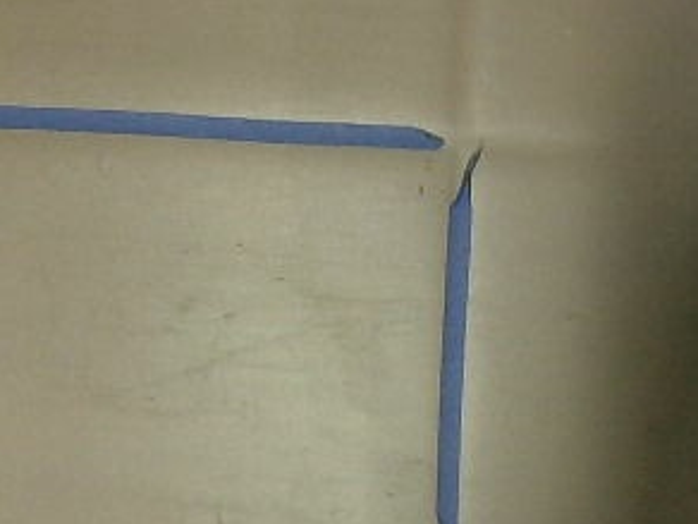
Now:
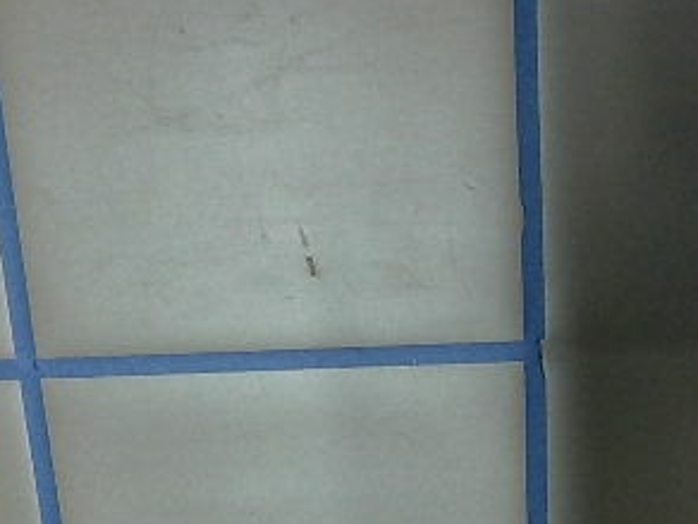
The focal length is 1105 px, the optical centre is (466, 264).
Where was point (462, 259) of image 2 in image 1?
out of view
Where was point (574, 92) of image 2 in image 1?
[498, 415]
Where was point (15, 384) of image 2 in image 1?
out of view
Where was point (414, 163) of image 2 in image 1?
[335, 465]
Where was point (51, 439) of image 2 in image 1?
out of view
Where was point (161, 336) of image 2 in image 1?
out of view
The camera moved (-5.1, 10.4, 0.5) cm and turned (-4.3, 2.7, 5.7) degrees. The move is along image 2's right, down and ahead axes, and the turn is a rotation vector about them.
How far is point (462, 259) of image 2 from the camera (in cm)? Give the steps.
Match in image 1: out of view, so can't triangulate
Depth ≈ 50.3 cm
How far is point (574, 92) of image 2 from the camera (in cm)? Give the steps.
Match in image 1: (498, 415)
Lens distortion: small
Without the rotation = (498, 415) rotated by (4.3, -2.7, -5.7) degrees = (457, 330)
Shift in y = 330 − 92 = 238 px
Pixels from centre = 330 − 264 = 66 px
Depth = (focal length × move down − pixels from centre × move ahead) / shift = (1105 × 10.4 − 66 × 0.5) / 238 = (11492 − 33) / 238 = 11459 / 238 = 48.1 cm
